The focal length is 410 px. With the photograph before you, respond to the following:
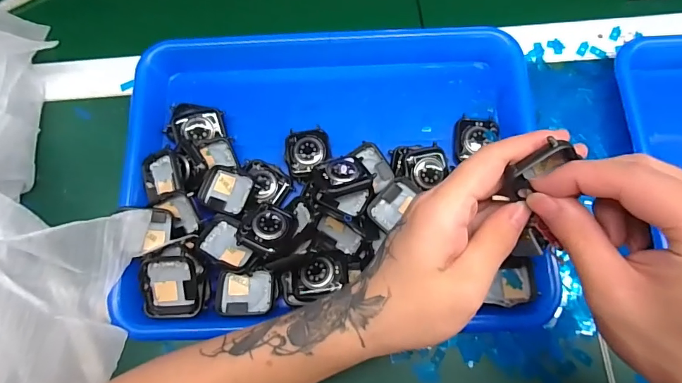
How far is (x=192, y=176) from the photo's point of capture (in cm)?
33.0

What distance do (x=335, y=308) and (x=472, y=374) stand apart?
15.4 cm

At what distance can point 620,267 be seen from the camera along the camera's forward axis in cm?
18.8

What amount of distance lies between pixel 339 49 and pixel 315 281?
0.659 feet

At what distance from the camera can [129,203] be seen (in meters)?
0.33

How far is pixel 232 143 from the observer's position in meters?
0.35

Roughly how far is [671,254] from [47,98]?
479mm

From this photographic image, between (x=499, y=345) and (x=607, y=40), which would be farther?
(x=607, y=40)

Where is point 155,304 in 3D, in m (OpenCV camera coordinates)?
(-0.137, 0.083, 0.303)

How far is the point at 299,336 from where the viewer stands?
22.4 cm

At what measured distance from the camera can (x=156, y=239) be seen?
1.043 feet

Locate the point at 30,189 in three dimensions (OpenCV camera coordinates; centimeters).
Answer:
(-26.8, -0.2, 35.4)

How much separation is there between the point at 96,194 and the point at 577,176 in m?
0.40

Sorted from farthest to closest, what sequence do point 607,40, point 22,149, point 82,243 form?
point 607,40 → point 22,149 → point 82,243

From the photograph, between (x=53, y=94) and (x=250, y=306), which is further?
(x=53, y=94)

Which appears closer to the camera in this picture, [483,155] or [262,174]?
[483,155]

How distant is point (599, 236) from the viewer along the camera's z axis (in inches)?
7.68

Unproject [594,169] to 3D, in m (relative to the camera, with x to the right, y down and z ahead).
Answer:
(0.115, -0.010, 0.187)

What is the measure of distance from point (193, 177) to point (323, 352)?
18.4 centimetres

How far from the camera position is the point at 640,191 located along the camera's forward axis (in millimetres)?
173

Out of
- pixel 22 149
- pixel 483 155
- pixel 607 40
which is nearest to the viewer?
pixel 483 155

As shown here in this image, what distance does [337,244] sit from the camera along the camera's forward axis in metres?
0.33

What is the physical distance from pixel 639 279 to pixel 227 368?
20.8cm
